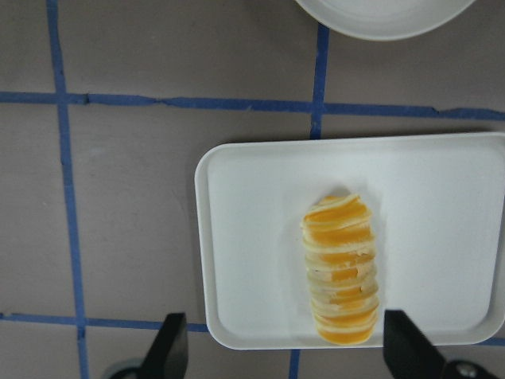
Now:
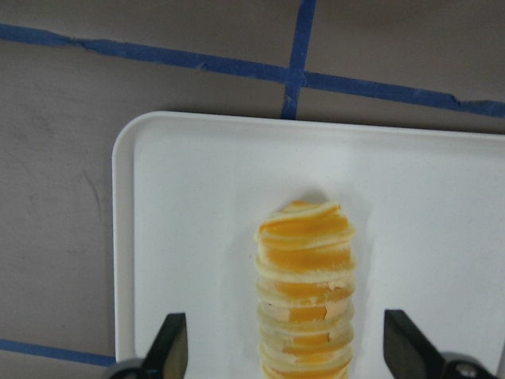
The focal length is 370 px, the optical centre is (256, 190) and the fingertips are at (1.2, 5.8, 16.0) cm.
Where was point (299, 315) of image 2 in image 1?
[338, 275]
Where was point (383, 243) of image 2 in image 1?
[393, 219]
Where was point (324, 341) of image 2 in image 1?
[358, 292]
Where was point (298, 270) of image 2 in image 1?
[335, 244]
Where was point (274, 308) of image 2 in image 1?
[320, 273]
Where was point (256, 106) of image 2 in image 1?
[291, 131]
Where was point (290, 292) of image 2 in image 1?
[331, 260]
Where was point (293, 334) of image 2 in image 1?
[335, 290]
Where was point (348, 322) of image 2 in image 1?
[373, 278]
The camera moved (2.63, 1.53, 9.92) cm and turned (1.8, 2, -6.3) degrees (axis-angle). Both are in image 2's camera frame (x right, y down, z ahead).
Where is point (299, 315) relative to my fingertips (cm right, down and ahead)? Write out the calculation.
Same point in image 1: (338, 275)
Lens distortion: small
Without the rotation = (338, 275) rotated by (-1.8, -2, 6.3) degrees = (315, 295)
Disparity in y = 295 − 315 = -20 px
Pixels from centre = 295 − 190 = 105 px
Depth = (focal length × move down − pixels from centre × move ahead) / disparity = (370 × 1.53 − 105 × 9.92) / (-20) = (566.1 − 1041.6) / (-20) = -475.5 / (-20) = 23.8 cm
Right of the camera = (x − centre x) × depth / focal length = (299 − 256) × 23.8 / 370 = 2.8 cm
Down from the camera = (y − centre y) × depth / focal length = (315 − 190) × 23.8 / 370 = 8.0 cm
Offset = (right, down, depth) − fingertips = (2.8, 8.0, 23.8) − (1.2, 5.8, 16.0) = (1.6, 2.2, 7.8) cm
Would closing now pinch that exact spot? no
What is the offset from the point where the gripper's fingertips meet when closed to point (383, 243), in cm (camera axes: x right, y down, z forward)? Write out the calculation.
Same point in image 1: (393, 219)
Lens distortion: small
Without the rotation = (393, 219) rotated by (-1.8, -2, 6.3) degrees = (374, 244)
Disparity in x = 374 − 383 = -9 px, too small to triangulate
Estimated depth ≈ 26.3 cm
Right of the camera = (x − centre x) × depth / focal length = (383 − 256) × 26.3 / 370 = 9.0 cm
Down from the camera = (y − centre y) × depth / focal length = (243 − 190) × 26.3 / 370 = 3.8 cm
Offset = (right, down, depth) − fingertips = (9.0, 3.8, 26.3) − (1.2, 5.8, 16.0) = (7.8, -2.0, 10.3) cm
Would closing now pinch that exact spot? no
